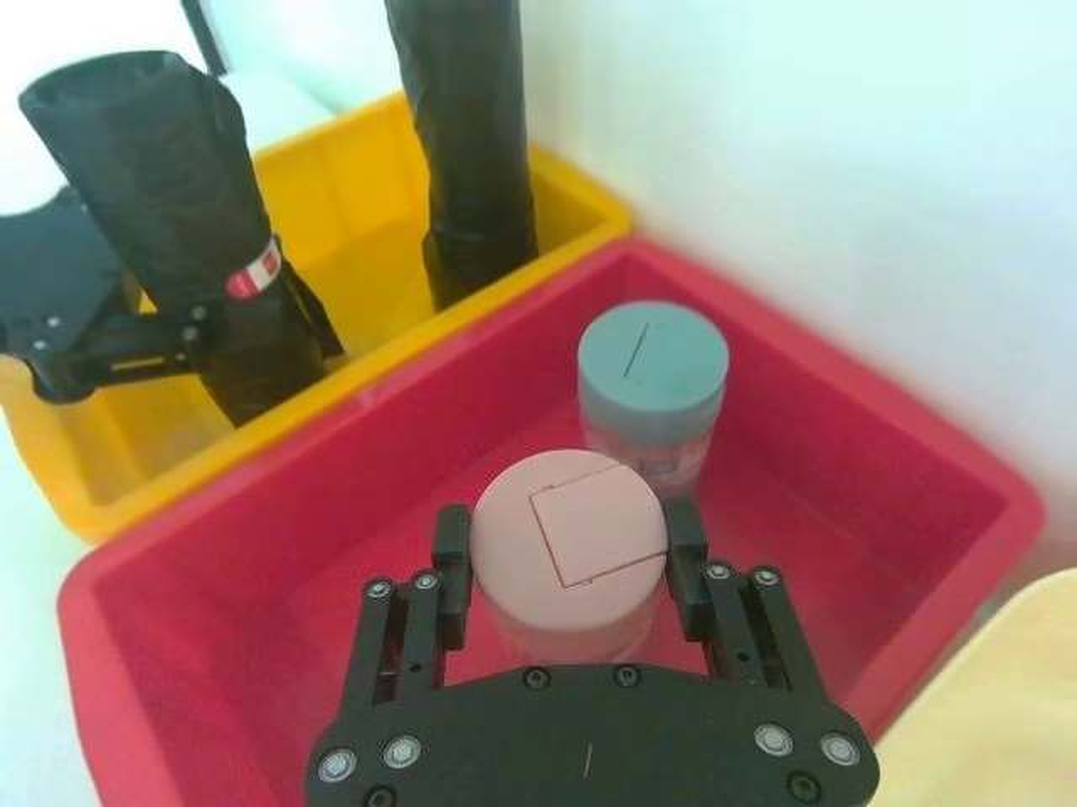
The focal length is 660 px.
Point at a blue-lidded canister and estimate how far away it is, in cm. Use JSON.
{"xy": [652, 357], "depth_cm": 21.7}
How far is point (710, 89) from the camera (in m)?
0.24
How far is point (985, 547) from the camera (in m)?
0.18
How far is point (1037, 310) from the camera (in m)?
0.18
